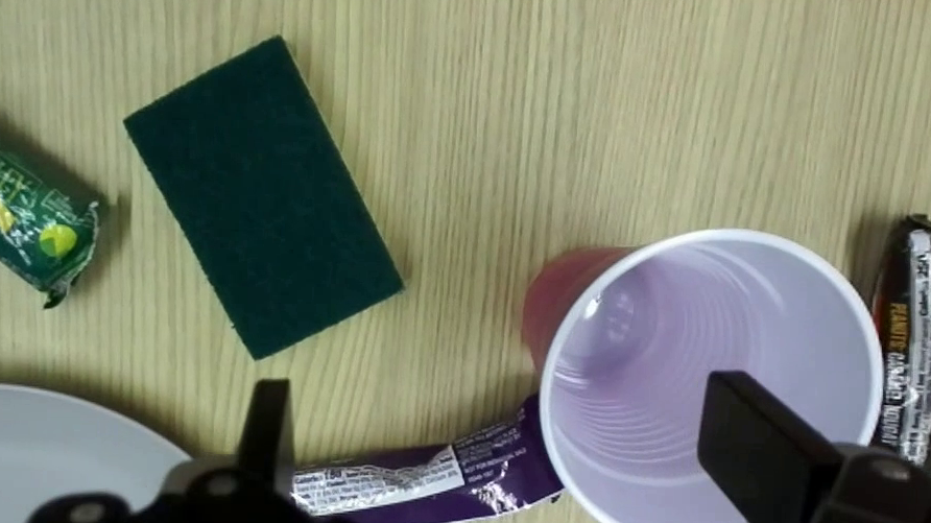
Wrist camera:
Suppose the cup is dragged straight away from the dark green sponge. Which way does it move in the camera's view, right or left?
right
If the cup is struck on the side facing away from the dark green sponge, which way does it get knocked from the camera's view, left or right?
left
